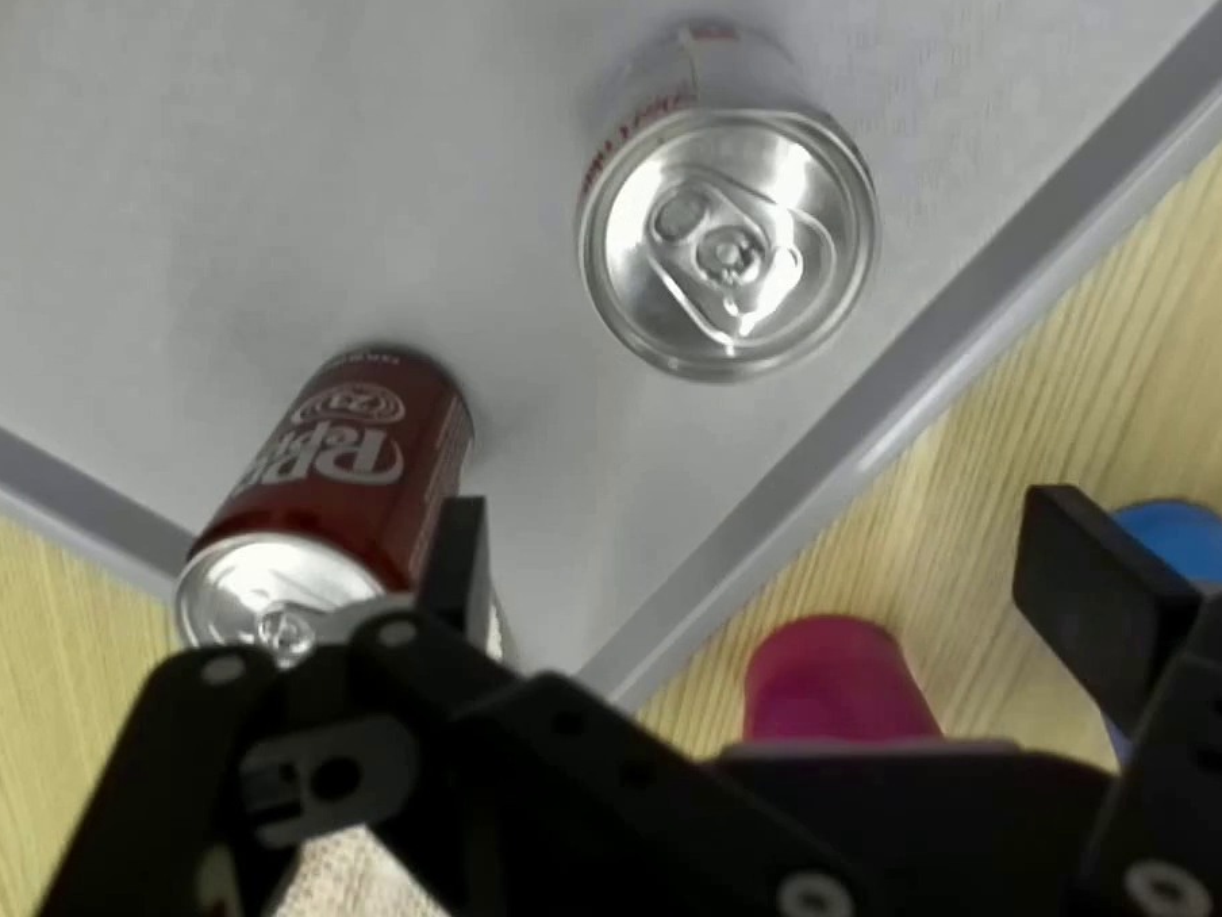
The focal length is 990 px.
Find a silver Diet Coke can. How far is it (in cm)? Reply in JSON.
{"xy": [725, 204], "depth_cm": 17.4}
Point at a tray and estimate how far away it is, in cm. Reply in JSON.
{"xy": [196, 161], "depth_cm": 28.5}
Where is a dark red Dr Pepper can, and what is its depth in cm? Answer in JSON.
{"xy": [316, 540], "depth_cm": 21.9}
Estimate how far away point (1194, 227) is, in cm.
27.6
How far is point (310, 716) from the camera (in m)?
0.11
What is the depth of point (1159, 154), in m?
0.25
